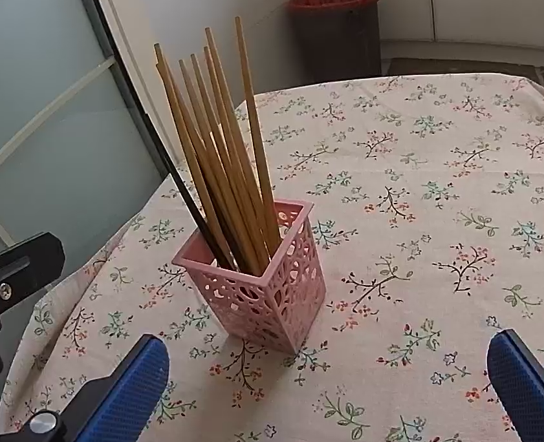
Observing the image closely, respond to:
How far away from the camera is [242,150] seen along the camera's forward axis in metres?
0.29

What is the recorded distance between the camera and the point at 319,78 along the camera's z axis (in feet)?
3.73

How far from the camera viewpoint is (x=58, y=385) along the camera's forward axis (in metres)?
0.34

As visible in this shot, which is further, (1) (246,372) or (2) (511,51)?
(2) (511,51)

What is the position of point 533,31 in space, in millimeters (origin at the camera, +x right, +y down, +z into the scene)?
(779, -600, 931)

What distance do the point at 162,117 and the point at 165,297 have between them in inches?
11.34

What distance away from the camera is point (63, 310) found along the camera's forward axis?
1.287ft

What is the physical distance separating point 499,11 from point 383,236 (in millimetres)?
1040

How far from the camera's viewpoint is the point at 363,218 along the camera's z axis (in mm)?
395

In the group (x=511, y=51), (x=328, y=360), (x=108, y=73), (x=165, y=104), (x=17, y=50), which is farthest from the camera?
(x=511, y=51)

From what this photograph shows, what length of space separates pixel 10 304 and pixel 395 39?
1.33 m

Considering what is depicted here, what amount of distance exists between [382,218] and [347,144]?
0.473 ft

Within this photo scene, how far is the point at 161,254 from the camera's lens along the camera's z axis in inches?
17.45

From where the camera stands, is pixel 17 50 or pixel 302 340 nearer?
pixel 302 340

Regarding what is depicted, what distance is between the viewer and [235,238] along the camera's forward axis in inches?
11.91

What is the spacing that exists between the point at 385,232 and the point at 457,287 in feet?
0.31

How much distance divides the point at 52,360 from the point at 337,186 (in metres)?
0.37

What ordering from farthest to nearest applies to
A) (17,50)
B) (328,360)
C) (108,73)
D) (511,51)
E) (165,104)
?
(511,51) → (165,104) → (108,73) → (17,50) → (328,360)

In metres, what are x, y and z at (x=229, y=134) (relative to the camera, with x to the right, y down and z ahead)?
(-0.032, -0.063, 0.287)

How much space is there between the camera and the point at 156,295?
1.314ft

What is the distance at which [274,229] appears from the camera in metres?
0.29

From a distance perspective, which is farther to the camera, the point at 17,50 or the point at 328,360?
the point at 17,50

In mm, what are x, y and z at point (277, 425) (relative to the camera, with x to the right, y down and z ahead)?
(0, 150, 268)
